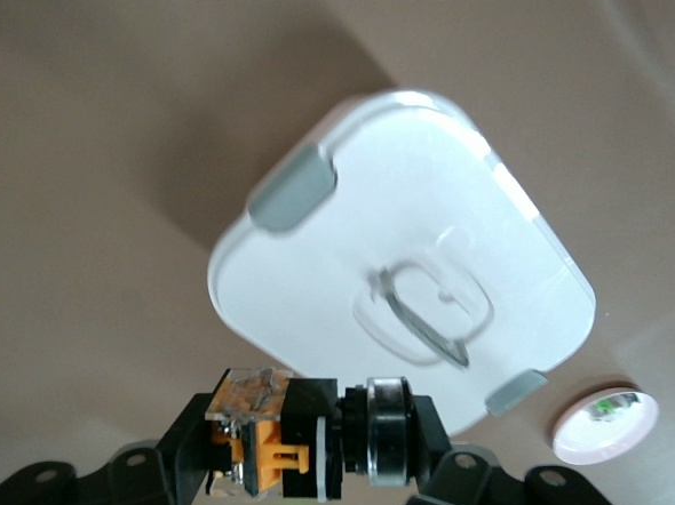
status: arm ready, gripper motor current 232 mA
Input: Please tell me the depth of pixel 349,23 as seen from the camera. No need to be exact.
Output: 16 in
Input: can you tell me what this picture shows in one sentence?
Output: a black gripper holds a small black and orange part over a beige surface, with a white container with grey clips and a small round pale dish below.
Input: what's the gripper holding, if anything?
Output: a black and orange switch-like part
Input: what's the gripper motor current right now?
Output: 232 mA
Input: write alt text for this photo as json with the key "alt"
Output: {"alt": "black gripper fingers above a plain beige surface with a white lidded container on it"}
